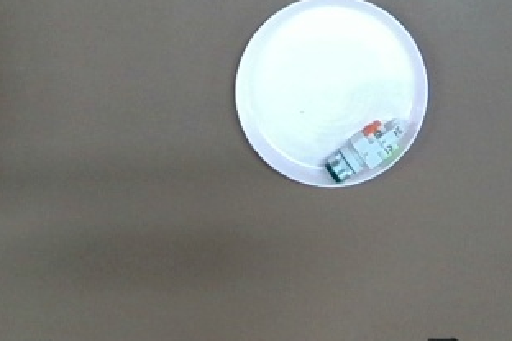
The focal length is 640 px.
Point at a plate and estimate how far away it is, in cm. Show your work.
Position in the image: (332, 66)
Opposite edges: (235, 90), (427, 90)
Apparent span = 427 − 235 = 192 px
Real span ≈ 18.5 cm
Distance from the camera = focal length × real span / apparent span = 640 × 18.5 / 192 = 61.7 cm
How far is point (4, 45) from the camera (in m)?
0.627
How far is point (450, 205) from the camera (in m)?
0.634
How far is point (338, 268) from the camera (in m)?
0.644
